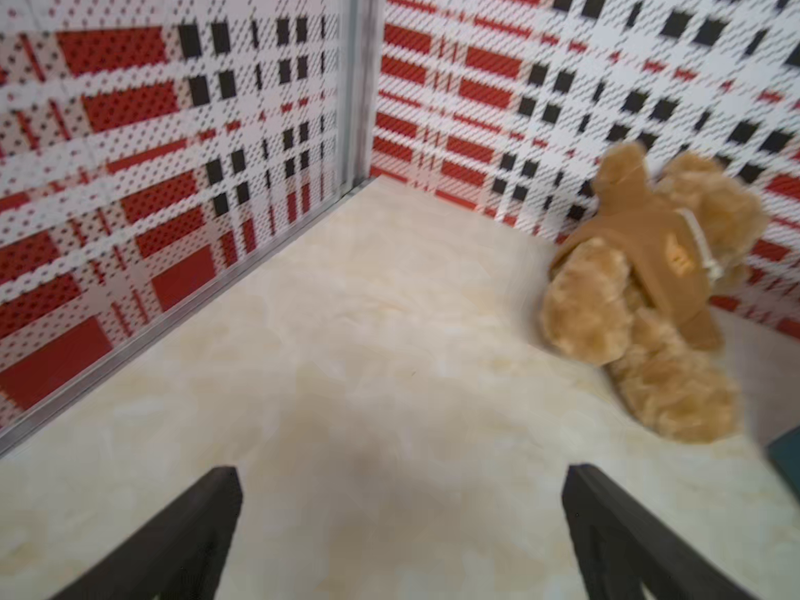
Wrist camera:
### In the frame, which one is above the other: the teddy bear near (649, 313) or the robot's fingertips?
The teddy bear near (649, 313)

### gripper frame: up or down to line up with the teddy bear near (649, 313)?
Down

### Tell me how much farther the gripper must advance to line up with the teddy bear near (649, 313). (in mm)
191 mm

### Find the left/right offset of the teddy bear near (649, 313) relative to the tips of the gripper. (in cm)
Right by 21.7 cm

